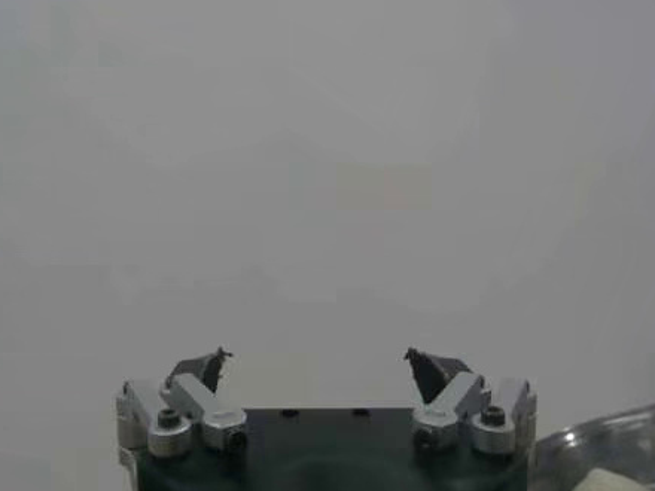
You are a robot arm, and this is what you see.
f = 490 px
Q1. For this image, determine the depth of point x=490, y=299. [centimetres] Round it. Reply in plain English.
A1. I'd say 60 cm.

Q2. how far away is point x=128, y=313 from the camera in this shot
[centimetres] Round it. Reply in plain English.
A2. About 55 cm from the camera.

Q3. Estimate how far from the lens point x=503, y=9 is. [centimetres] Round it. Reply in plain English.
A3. Depth: 62 cm.

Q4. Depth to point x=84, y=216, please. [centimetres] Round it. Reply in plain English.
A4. Depth: 55 cm.

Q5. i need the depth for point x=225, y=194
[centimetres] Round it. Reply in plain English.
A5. It's about 57 cm away.

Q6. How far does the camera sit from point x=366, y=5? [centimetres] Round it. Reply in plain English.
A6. 60 cm from the camera.

